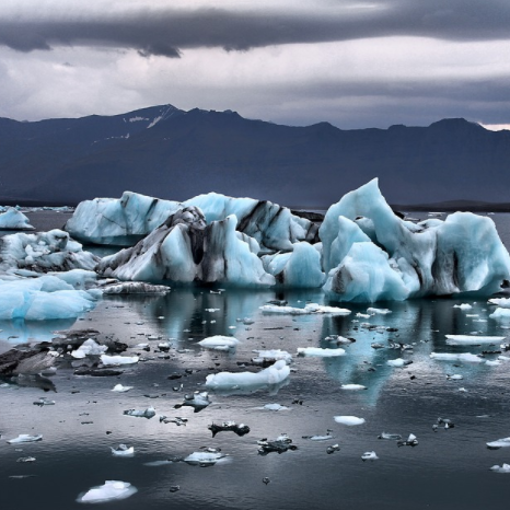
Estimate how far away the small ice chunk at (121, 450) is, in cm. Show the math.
Opposite edges: (110, 450), (135, 450)
True size: about 27.8 cm
Size in the image = 135 - 110 = 25 px
Focal length: about 770 px
Distance from the camera = focal length * true size / size in the image = 770 * 27.8 / 25 = 856.2 cm
